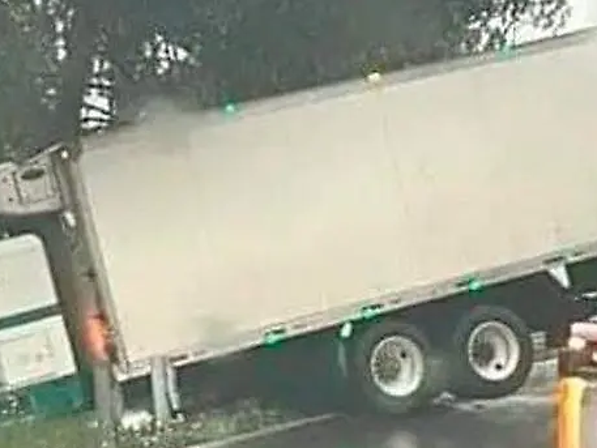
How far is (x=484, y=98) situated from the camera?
19717 millimetres

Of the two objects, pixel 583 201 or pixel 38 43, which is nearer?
pixel 38 43

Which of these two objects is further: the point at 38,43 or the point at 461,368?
the point at 461,368

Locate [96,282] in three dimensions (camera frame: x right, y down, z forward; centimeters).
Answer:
(-173, 50, 1905)

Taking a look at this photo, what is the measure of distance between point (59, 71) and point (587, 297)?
18.9 ft

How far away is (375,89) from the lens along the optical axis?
19.5 metres

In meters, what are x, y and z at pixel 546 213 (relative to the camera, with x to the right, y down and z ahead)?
(2.22, -0.09, 20.04)

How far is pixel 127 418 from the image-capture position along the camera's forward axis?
18689mm

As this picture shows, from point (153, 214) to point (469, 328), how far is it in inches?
127

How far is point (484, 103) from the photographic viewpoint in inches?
777

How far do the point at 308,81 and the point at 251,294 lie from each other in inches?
83.5

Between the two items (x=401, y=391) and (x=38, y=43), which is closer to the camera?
(x=38, y=43)

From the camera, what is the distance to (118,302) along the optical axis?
18925 mm

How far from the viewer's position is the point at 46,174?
1916 cm

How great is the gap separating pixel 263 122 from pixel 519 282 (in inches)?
116

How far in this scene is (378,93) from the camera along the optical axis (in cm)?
1947

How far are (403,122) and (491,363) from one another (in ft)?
8.24

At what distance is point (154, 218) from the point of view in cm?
1896

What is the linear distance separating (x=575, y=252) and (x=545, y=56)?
1786mm

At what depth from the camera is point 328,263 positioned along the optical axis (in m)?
19.5

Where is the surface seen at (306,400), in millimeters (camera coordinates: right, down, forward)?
(71, 1589, 20075)
